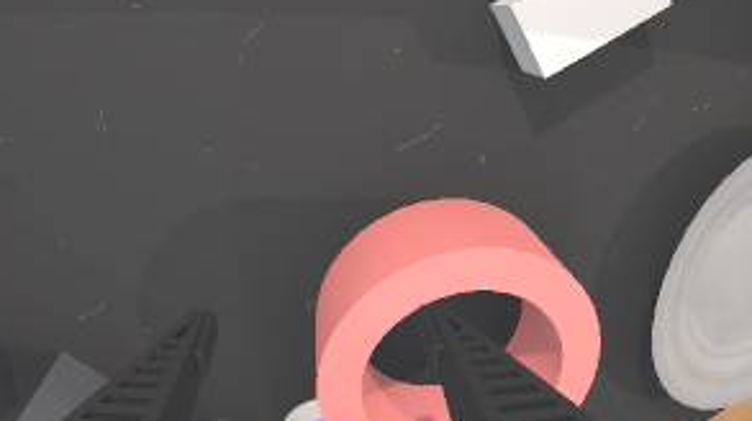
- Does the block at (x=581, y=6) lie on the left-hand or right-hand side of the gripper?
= right
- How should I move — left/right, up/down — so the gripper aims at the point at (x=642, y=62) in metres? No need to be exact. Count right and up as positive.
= 0.14, 0.06
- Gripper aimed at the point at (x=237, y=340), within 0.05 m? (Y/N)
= N
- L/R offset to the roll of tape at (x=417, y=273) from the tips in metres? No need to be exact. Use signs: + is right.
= 0.03
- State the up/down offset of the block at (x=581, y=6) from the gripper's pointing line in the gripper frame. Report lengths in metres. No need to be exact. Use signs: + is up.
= 0.08
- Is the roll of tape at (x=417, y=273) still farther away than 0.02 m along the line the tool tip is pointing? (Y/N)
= Y
